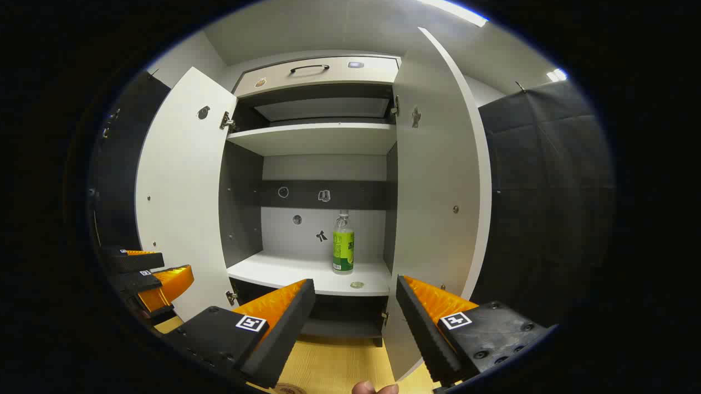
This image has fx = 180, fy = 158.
Question: Judging from the image, how far is the surface at (358, 286) from the surface at (343, 260)?
[a] 118 mm
[b] 63 mm
Answer: a

Question: In this picture, how far from the camera is the surface at (439, 202)?
[a] 26 mm
[b] 102 mm
[c] 202 mm
[d] 51 mm
Answer: c

Question: Need to know if the surface at (435, 160) is further from the camera than the surface at (369, 112).
[a] Yes
[b] No
Answer: b

